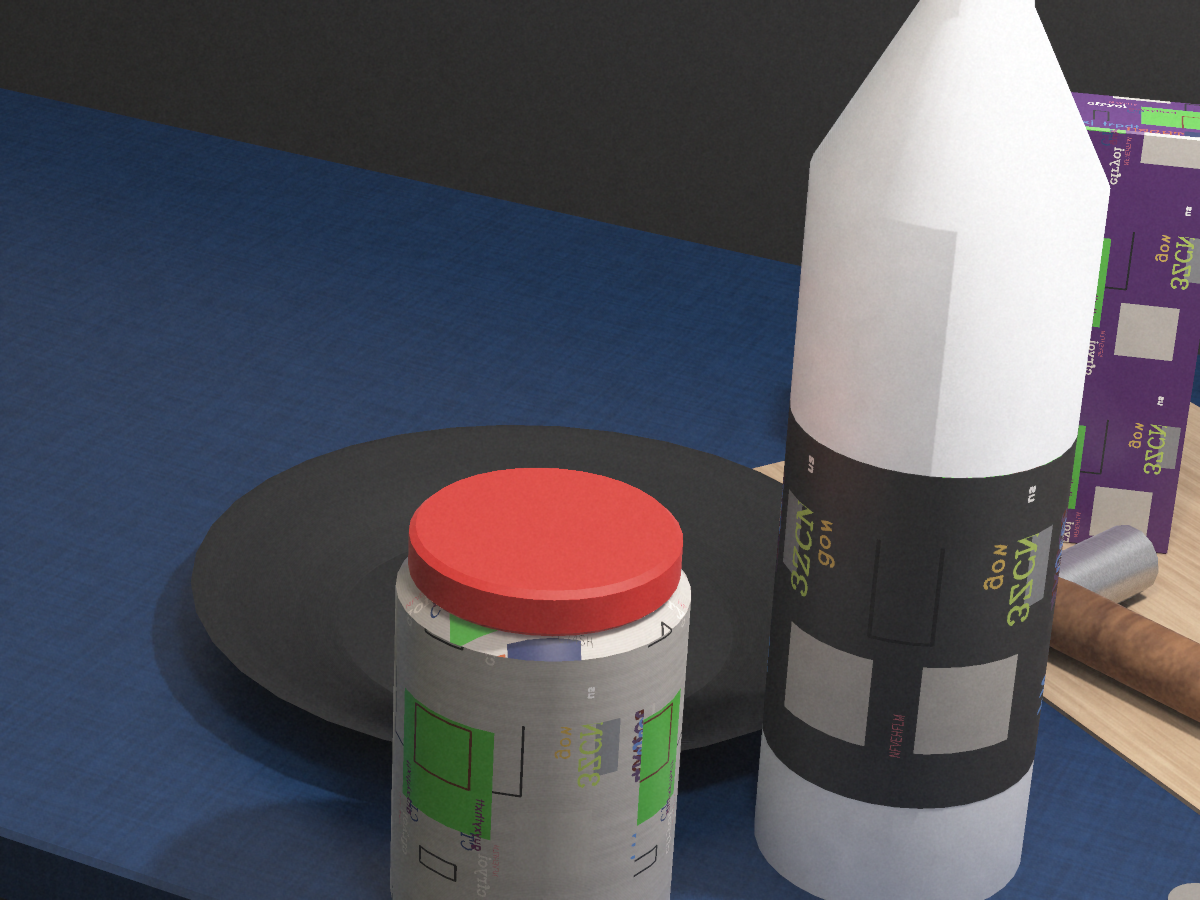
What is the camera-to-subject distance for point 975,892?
0.933m

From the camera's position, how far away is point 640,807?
2.864 feet

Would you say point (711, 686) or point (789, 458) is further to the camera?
point (711, 686)

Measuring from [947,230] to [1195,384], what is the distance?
0.504 m

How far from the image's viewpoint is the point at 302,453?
1198mm

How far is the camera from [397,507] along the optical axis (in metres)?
1.136

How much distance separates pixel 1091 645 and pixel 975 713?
0.547 feet

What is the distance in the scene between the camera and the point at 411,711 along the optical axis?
0.867m

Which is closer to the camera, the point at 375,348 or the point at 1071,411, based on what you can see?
the point at 1071,411

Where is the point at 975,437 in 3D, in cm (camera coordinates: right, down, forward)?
(10.9, -0.4, 85.4)

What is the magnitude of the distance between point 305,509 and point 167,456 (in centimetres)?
9.8

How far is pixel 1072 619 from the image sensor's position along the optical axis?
1060 millimetres

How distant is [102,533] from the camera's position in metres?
1.129

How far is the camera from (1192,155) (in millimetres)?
1079

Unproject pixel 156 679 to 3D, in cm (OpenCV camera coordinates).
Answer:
(-15.6, 8.1, 103.5)

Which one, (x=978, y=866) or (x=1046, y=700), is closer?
(x=978, y=866)

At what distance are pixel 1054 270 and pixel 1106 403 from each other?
0.976 feet
